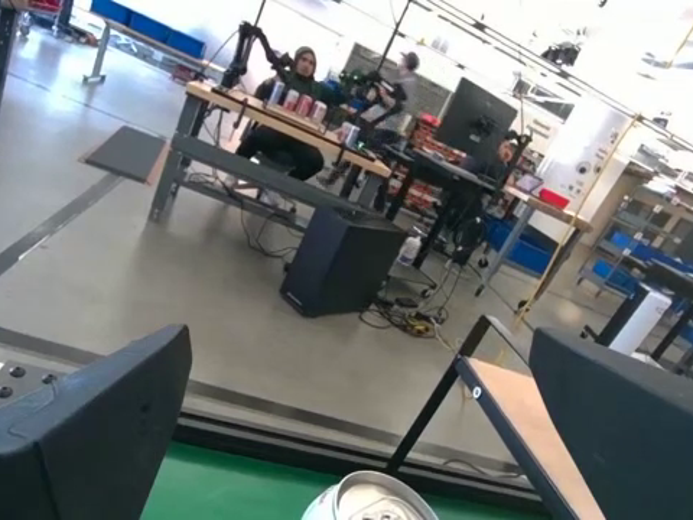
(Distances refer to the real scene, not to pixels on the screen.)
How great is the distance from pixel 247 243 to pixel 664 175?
4.325 metres

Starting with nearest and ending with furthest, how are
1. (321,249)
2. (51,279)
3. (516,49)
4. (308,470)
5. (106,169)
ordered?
1. (308,470)
2. (51,279)
3. (321,249)
4. (106,169)
5. (516,49)

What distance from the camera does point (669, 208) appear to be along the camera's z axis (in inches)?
189.09

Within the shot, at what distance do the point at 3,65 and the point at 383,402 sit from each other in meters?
3.162

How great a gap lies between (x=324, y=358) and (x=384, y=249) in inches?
28.07

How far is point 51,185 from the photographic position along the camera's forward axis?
8.698ft

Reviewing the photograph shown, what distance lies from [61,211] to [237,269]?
3.270ft

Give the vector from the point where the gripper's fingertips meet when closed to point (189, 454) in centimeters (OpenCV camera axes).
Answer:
(-12.1, 12.4, 22.9)

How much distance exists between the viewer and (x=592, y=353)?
0.304ft

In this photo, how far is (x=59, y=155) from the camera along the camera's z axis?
3.084 metres

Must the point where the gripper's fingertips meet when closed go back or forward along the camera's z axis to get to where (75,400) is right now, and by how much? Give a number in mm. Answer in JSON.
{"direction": "back", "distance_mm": 45}

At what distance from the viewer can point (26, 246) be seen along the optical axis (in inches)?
79.66

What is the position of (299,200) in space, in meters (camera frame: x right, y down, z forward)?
(-0.262, -0.328, 2.558)

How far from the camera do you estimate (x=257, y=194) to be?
313.8 centimetres

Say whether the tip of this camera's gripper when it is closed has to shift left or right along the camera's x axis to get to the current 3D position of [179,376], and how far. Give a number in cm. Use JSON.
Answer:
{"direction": "left", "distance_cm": 4.0}

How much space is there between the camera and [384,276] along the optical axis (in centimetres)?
278.5

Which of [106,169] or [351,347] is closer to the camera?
[351,347]

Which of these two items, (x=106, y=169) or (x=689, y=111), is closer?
(x=106, y=169)

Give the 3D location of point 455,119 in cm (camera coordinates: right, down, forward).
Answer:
(69.3, -90.3, 304.8)

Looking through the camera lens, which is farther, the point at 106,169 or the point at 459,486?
the point at 106,169

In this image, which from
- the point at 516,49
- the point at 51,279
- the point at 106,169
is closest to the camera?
the point at 51,279

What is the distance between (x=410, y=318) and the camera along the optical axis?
3.036 meters

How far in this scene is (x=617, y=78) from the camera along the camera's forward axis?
15.958 feet

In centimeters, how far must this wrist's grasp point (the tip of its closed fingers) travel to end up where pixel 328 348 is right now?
232.3

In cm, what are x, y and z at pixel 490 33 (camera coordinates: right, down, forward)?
(140.2, -222.1, 467.4)

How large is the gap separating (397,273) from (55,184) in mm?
2321

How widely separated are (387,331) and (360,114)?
1311 millimetres
